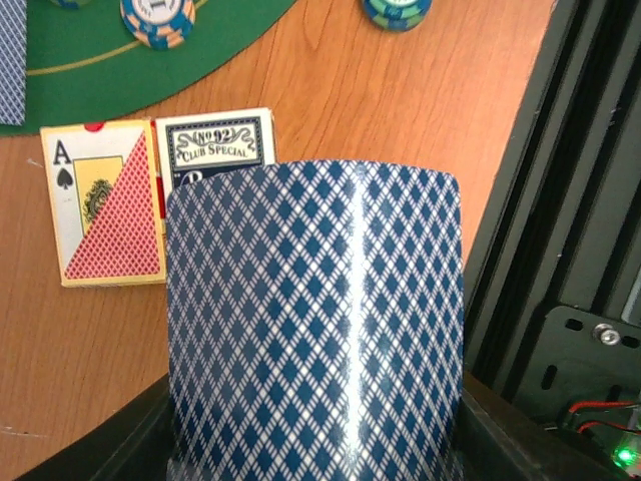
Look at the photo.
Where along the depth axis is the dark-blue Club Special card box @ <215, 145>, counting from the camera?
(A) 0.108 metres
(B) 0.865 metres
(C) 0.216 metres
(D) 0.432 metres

C

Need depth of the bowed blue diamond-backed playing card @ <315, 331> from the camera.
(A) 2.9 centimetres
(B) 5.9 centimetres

B

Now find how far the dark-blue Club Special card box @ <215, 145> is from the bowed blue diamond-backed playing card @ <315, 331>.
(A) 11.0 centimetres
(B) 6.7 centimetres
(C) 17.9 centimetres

C

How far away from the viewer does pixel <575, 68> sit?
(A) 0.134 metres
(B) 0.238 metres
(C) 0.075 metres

B

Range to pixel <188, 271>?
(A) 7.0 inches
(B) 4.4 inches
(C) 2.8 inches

C

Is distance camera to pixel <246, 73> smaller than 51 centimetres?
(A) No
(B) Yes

B

